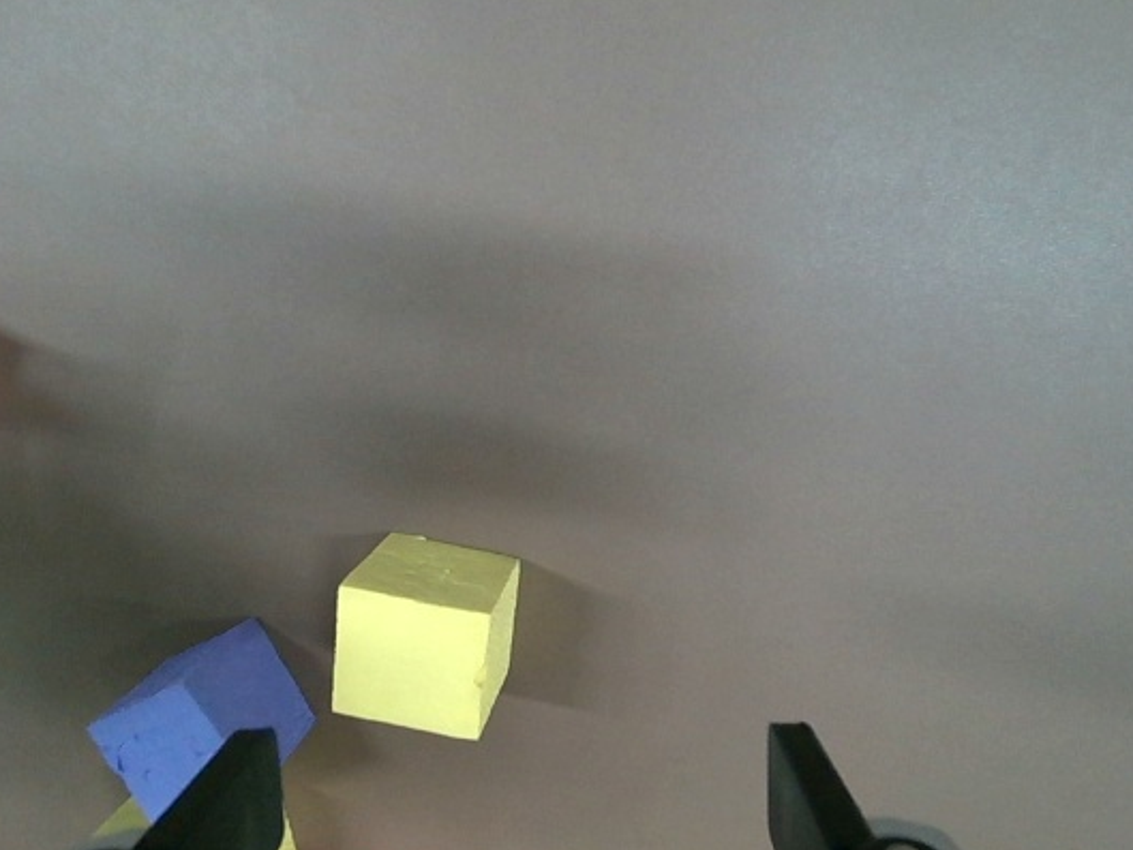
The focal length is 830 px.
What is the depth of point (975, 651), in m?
0.36
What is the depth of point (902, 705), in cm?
36.7
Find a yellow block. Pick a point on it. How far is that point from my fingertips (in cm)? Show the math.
Where the fingertips would meet: at (526, 735), depth ≈ 16.4 cm
Yellow block: at (429, 632), depth ≈ 32.7 cm
Ahead = object depth - fingertip depth = 32.7 - 16.4 = 16.3 cm
Right of the fingertips ≈ -4.9 cm
Down from the fingertips ≈ 1.9 cm
Total distance = √(ahead² + right² + down²) = √(16.3² + (-4.9)² + 1.9²) = 17.1 cm
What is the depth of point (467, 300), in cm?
35.3
